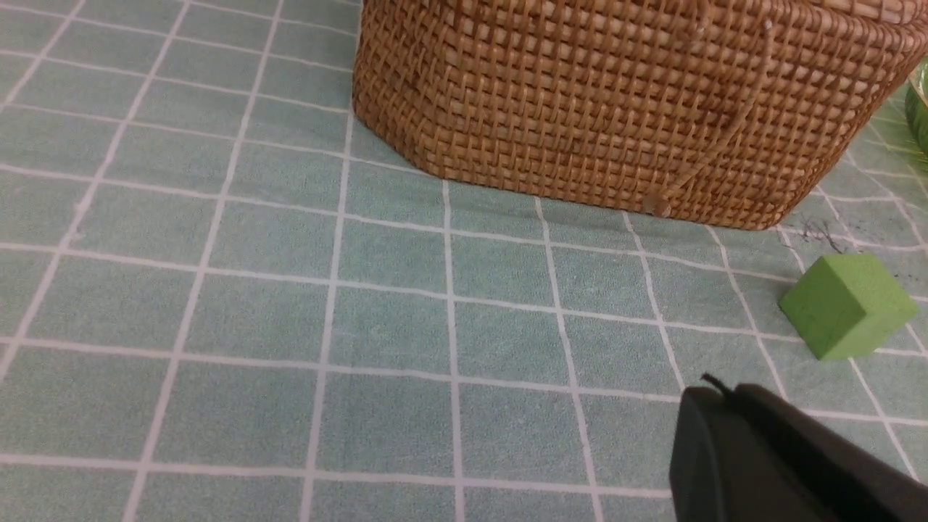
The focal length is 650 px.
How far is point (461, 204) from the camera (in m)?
0.326
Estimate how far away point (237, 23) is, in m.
0.401
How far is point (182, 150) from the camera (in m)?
0.306
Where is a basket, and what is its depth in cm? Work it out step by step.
Location: (678, 109)
Opposite edges: (357, 114), (871, 114)
Apparent size = 871 - 357 = 514 px
Physical size ~ 25.2 cm
Depth = focal length * physical size / apparent size = 650 * 25.2 / 514 = 31.9 cm
